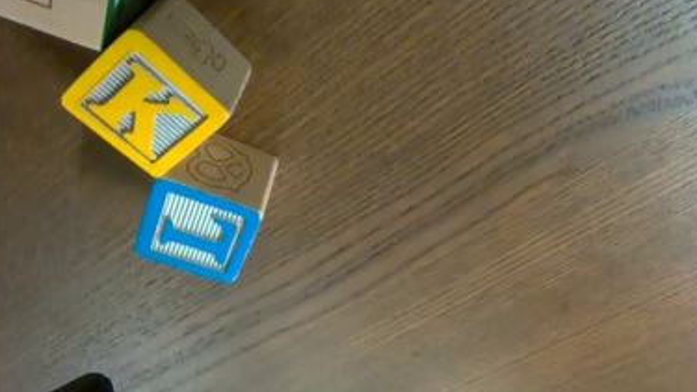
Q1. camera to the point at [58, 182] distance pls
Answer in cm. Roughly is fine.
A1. ~21 cm

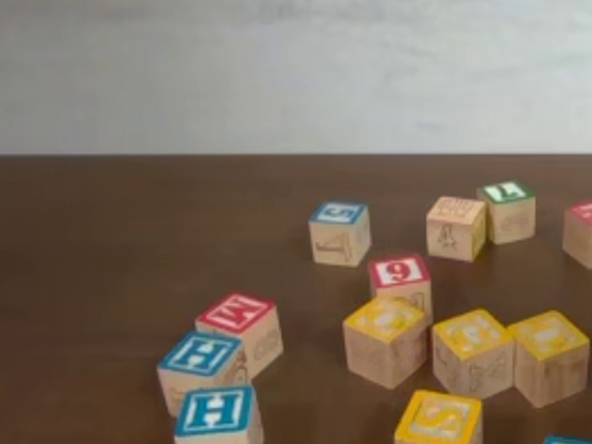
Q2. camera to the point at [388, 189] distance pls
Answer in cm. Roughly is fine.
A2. ~57 cm

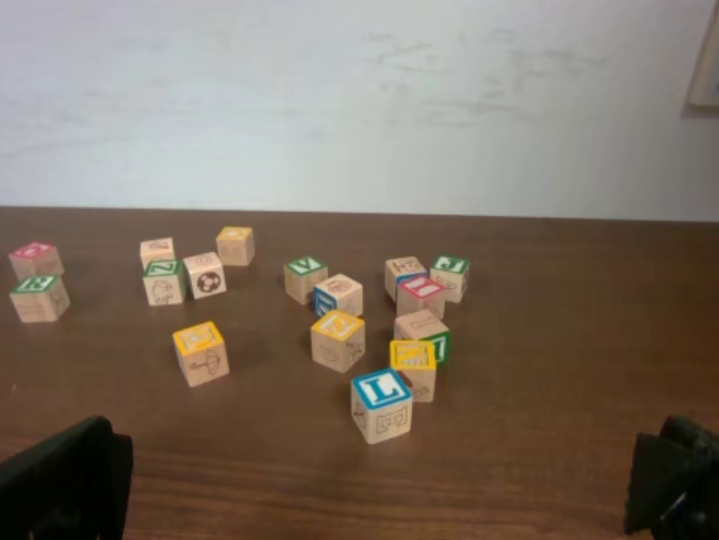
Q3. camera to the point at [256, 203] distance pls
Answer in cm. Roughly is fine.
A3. ~63 cm

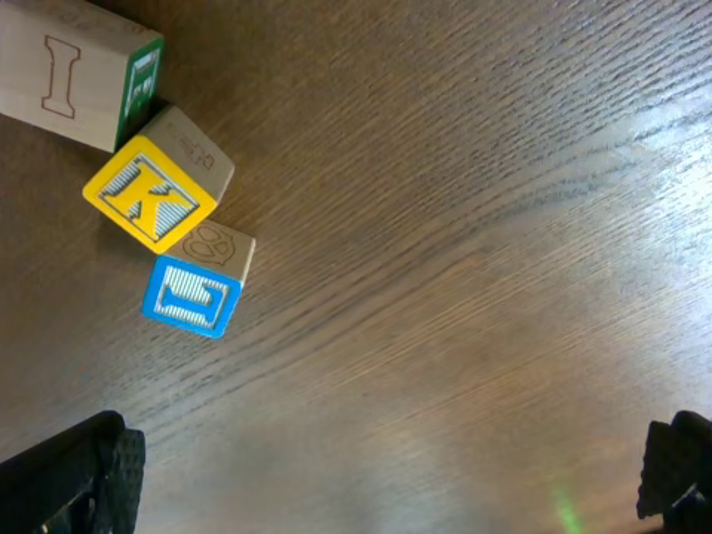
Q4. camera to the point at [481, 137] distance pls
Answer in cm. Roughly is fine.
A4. ~17 cm

